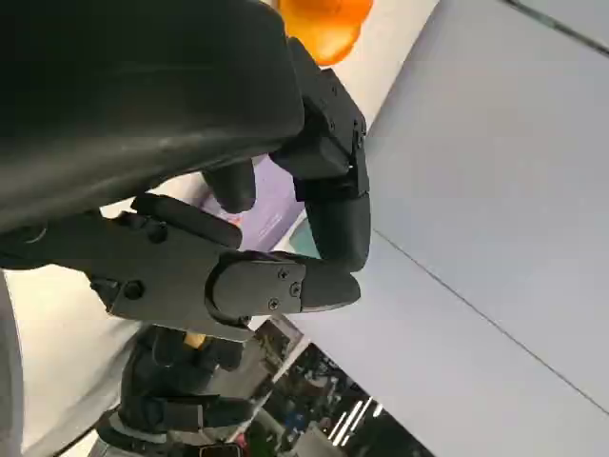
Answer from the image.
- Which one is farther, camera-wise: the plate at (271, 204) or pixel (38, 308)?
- The plate at (271, 204)
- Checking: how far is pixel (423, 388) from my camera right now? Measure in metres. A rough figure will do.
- 0.70 metres
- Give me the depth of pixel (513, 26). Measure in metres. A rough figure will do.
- 0.47 metres
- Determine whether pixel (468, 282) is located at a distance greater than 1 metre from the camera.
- Nope
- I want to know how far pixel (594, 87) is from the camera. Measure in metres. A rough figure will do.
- 0.44 metres
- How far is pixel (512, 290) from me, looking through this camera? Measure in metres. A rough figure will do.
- 0.56 metres
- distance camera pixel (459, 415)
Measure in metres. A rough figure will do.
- 0.67 metres
